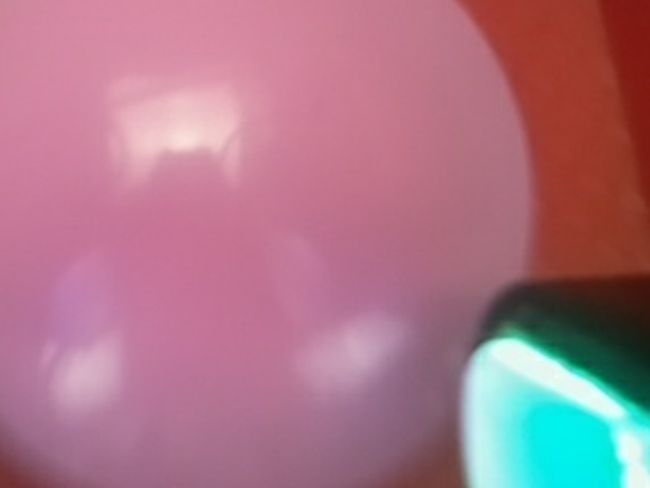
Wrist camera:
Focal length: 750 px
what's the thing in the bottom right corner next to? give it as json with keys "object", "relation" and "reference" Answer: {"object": "black and teal thing", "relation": "next to", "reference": "pink round thing"}
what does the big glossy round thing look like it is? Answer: probably a balloon
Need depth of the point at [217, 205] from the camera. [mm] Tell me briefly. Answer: About 83 mm.
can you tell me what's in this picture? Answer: it's a blurry close-up of a shiny pink round thing, probably a balloon, in front of a reddish-orange background, with a black and bright teal object poking in at the lower right.
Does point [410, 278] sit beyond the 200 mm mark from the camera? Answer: No
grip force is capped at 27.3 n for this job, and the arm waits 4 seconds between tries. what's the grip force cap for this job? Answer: 27.3 n
